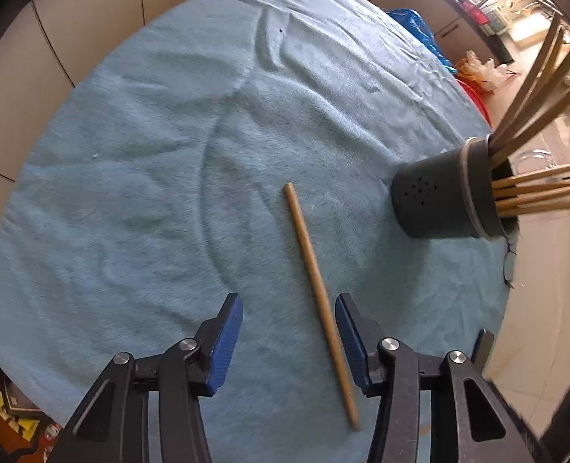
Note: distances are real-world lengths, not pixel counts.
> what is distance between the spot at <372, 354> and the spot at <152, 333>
13.2 centimeters.
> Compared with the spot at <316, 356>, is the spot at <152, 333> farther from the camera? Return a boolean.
False
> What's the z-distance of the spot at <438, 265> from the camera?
21.5 centimeters.
